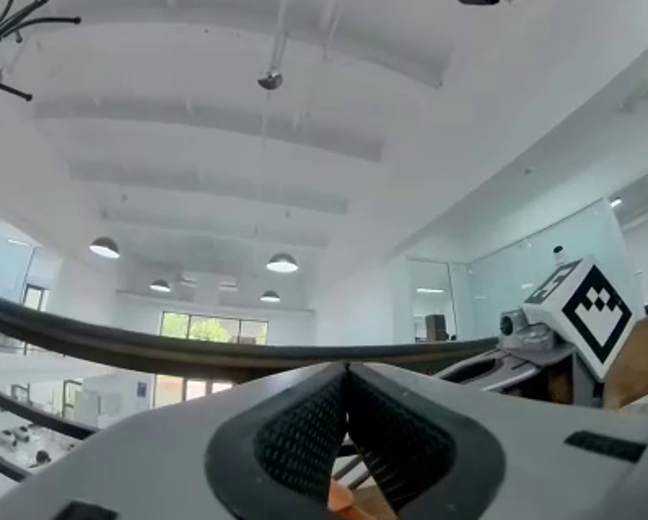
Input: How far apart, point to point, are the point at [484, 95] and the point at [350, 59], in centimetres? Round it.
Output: 153
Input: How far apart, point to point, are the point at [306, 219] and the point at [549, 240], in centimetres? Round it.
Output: 473
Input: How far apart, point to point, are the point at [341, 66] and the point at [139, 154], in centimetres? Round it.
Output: 372
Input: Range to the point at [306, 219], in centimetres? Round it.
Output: 550
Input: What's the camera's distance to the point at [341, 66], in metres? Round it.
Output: 2.37
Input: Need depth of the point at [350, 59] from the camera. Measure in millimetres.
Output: 2276
